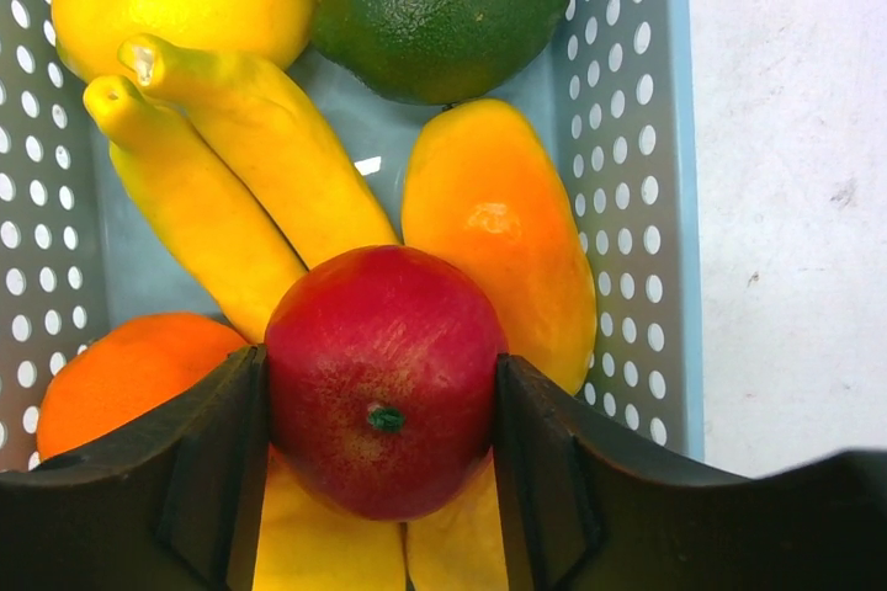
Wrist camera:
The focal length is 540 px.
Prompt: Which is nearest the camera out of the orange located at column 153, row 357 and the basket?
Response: the orange

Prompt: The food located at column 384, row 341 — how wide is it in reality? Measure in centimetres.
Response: 5.5 cm

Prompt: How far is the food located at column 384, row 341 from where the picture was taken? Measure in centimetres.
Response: 12.1 cm

